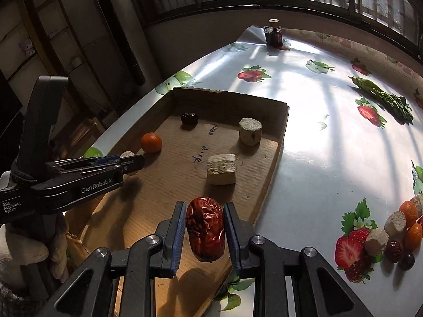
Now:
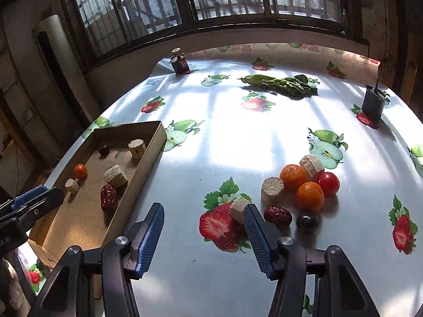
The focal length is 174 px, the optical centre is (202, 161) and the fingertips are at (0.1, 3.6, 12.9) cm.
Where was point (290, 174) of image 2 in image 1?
[410, 212]
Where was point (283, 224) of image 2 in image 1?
[396, 260]
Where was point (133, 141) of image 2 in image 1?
[245, 120]
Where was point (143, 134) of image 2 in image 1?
[256, 112]
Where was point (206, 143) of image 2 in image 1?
[337, 146]
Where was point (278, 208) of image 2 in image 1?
[397, 243]
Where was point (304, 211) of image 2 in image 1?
[408, 250]
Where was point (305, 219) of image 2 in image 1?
[409, 258]
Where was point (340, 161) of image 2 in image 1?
out of view
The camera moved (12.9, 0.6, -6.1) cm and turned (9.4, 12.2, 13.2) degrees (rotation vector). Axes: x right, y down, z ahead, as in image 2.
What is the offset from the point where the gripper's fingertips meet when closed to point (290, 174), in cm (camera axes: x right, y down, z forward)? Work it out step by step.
Same point in image 1: (410, 212)
Lens distortion: too large to triangulate
Estimated depth ≈ 18.1 cm
Right of the camera ≈ 10.0 cm
Down from the camera ≈ 1.5 cm
From the fingertips = (right, down, depth) − fingertips = (10.0, 1.5, 18.1) − (0.1, 3.6, 12.9) = (9.9, -2.1, 5.2) cm
Would closing now pinch that exact spot? no
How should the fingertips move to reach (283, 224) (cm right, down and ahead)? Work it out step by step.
Same point in image 1: (396, 260)
Lens distortion: too large to triangulate
Estimated depth ≈ 15.8 cm
Right of the camera ≈ 8.3 cm
Down from the camera ≈ 6.5 cm
From the fingertips = (right, down, depth) − fingertips = (8.3, 6.5, 15.8) − (0.1, 3.6, 12.9) = (8.2, 2.9, 2.9) cm
Would closing now pinch that exact spot? no
